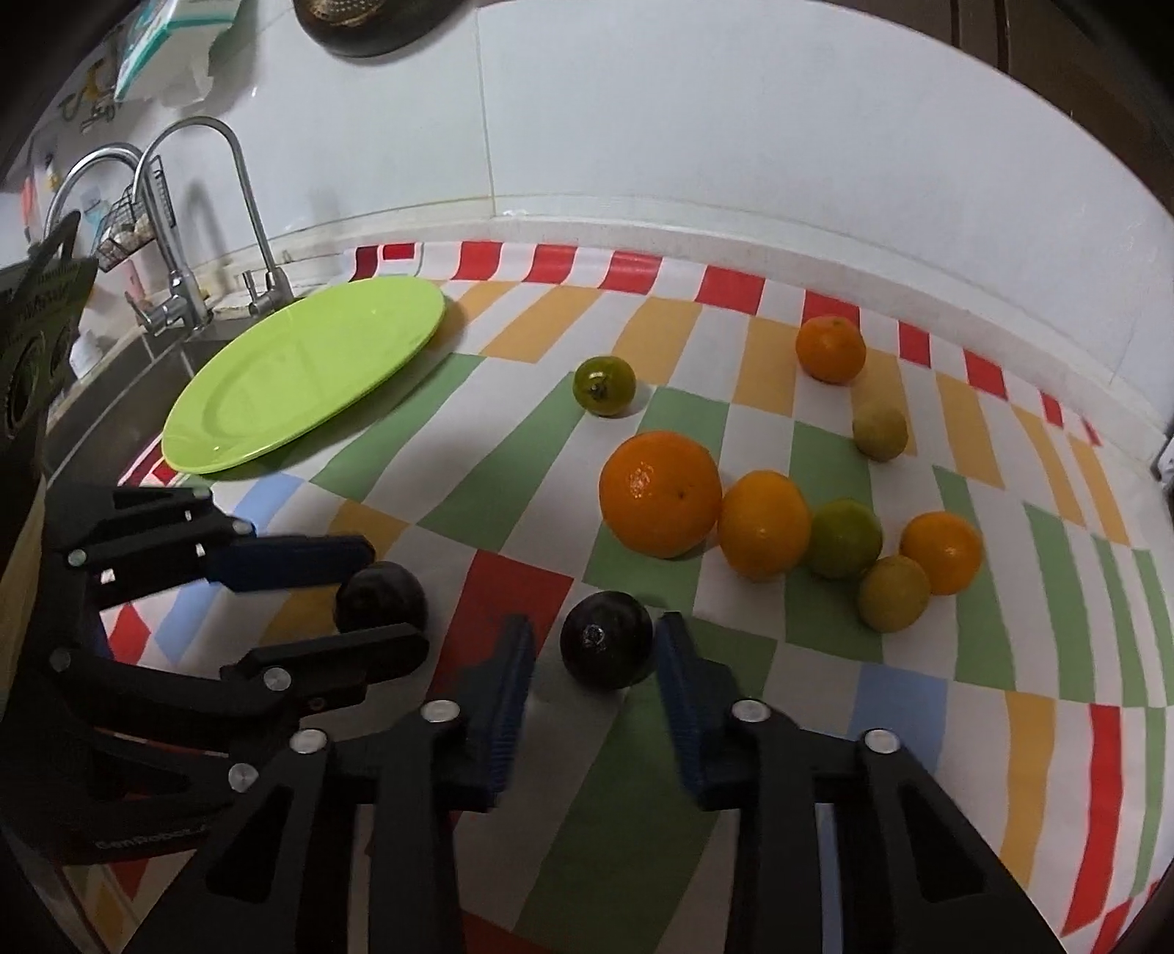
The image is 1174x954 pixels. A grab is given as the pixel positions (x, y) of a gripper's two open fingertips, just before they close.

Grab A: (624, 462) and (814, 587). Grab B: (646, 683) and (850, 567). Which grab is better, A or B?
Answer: A

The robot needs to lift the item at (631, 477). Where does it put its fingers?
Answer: [[586, 488], [819, 567]]

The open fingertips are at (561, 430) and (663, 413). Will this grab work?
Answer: No

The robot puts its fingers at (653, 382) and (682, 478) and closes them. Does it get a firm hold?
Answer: No

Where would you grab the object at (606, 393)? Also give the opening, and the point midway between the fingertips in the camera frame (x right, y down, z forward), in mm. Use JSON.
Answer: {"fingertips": [[567, 414], [638, 386]], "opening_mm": 39, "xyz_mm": [5, -49, 204]}

